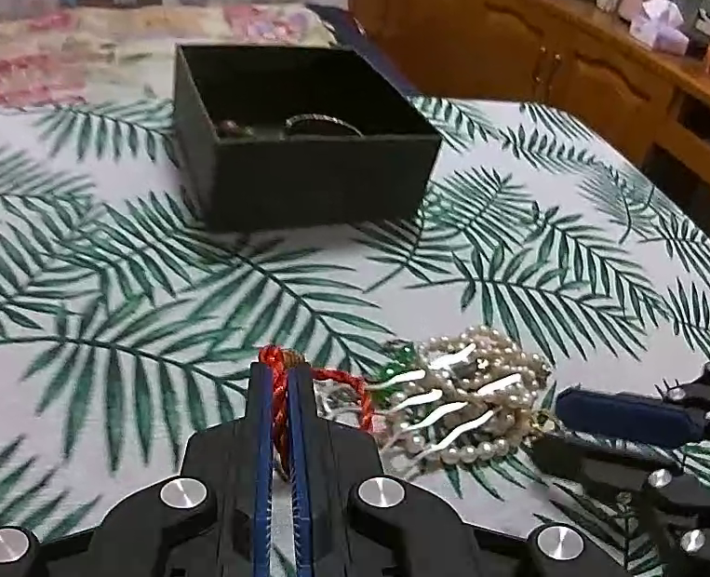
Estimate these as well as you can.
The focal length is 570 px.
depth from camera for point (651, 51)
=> Its depth is about 120.1cm.
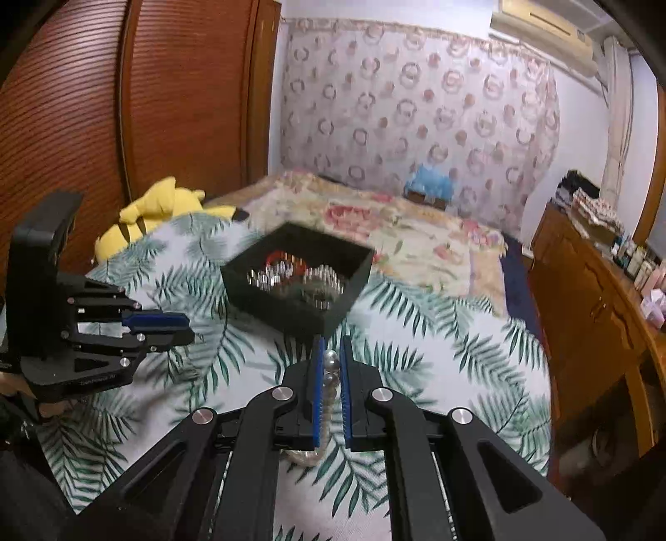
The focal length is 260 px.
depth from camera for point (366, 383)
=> Its depth is about 8.8cm.
